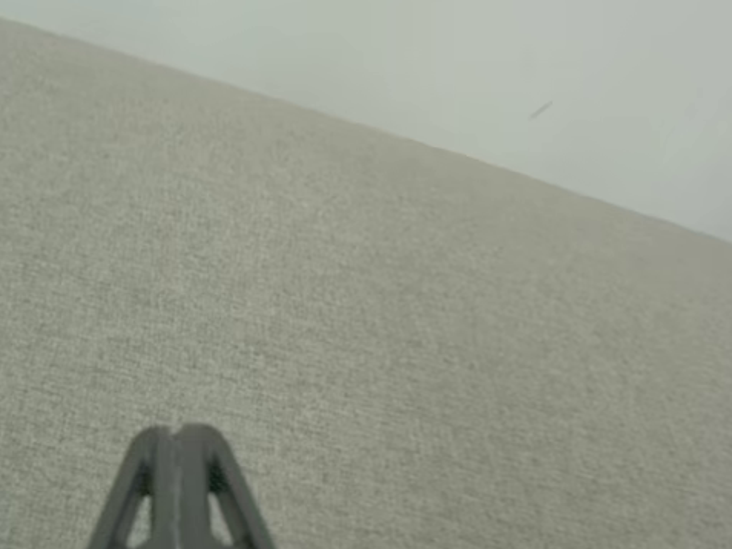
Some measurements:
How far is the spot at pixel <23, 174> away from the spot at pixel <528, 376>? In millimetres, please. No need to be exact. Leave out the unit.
189

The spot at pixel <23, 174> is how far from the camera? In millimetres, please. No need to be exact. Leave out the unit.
255

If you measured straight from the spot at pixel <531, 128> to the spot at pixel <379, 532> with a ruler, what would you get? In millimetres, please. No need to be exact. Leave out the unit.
522

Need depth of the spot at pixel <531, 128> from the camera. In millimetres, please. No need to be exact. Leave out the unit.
671

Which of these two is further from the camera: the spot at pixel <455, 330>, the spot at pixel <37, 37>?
spot at pixel <37, 37>

